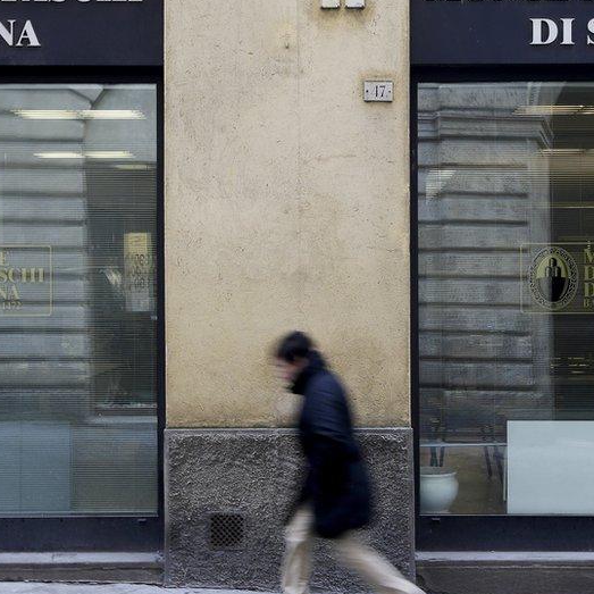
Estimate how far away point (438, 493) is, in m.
7.46
